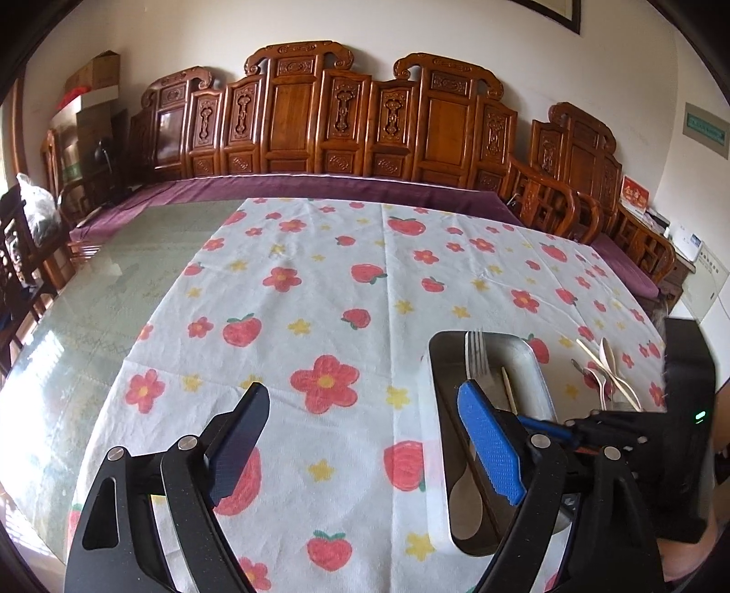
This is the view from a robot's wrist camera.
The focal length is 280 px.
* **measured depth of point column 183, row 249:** 44.3 centimeters
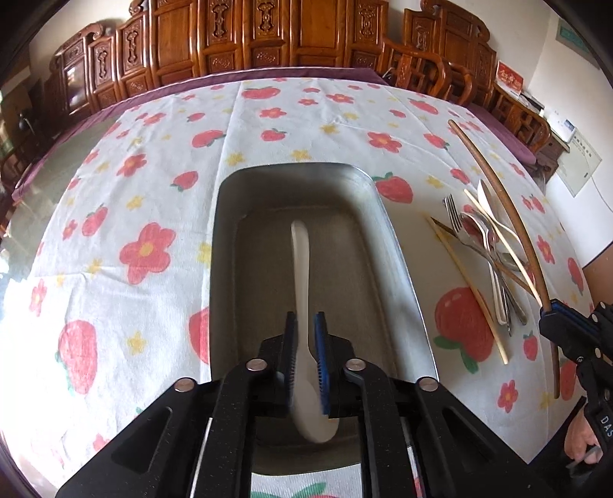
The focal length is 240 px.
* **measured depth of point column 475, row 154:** 8.6 centimeters
